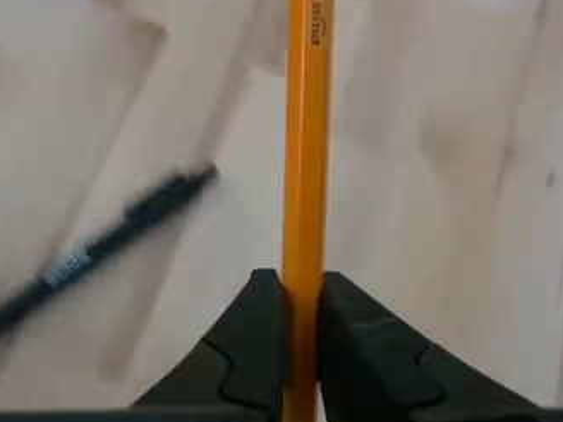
camera distance the spot at pixel <536, 347> minus the spot at pixel <52, 311> - 4 cm
the spot at pixel <357, 201> depth estimate - 26 cm
more distant: the spot at pixel <517, 69> or the spot at pixel <383, 196> - The spot at pixel <517, 69>
